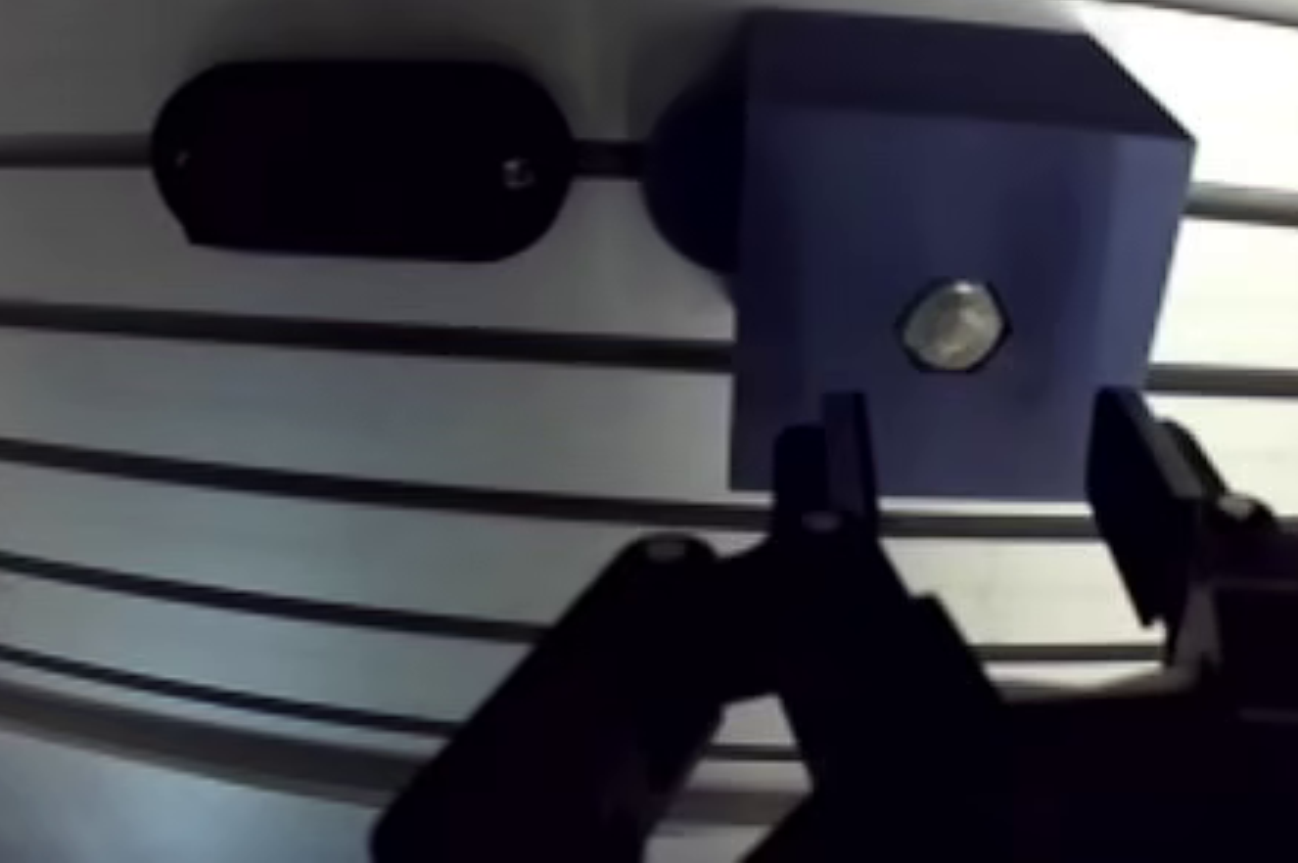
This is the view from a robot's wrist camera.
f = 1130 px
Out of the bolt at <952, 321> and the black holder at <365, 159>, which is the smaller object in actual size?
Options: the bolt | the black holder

the bolt

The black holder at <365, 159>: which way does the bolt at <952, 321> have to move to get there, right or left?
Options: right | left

left

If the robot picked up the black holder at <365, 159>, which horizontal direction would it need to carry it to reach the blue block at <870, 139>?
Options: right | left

right

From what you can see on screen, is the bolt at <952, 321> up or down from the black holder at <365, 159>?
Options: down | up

down

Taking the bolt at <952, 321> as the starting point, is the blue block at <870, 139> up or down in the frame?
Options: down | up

up

